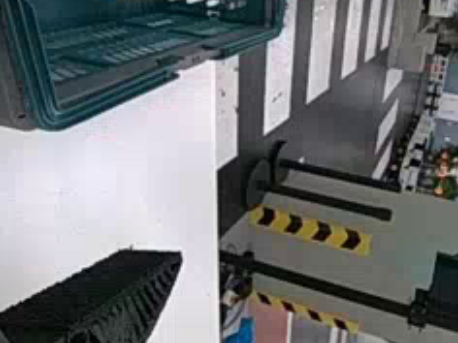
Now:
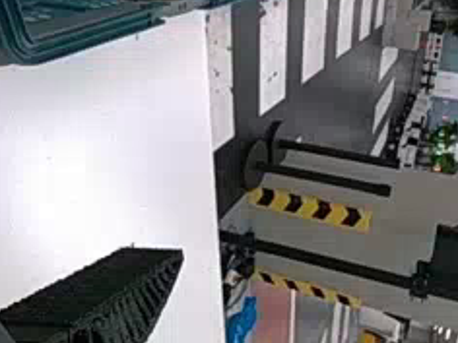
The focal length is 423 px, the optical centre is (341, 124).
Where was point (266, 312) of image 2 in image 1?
[262, 334]
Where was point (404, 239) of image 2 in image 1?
[404, 264]
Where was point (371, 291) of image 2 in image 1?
[369, 318]
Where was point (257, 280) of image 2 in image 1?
[254, 300]
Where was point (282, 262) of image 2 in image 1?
[280, 285]
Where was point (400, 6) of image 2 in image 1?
[406, 29]
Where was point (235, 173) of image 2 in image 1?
[237, 192]
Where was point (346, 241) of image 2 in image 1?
[345, 264]
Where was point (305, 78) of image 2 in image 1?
[310, 99]
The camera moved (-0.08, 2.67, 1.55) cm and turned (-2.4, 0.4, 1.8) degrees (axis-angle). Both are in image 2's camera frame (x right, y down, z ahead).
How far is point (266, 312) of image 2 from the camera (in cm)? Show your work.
Match in image 1: (262, 334)
Lens distortion: small
Corrected for the turn = (262, 334) rotated by (2.4, -0.4, -1.8) degrees = (267, 315)
Disparity in y = 315 - 312 = 3 px, too small to triangulate
Estimated depth ≈ 312.2 cm
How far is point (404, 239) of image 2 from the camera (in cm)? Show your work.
Match in image 1: (404, 264)
Lens distortion: small
Corrected for the turn = (404, 264) rotated by (2.4, -0.4, -1.8) degrees = (404, 243)
Disparity in y = 243 - 239 = 4 px, too small to triangulate
Estimated depth ≈ 257.1 cm
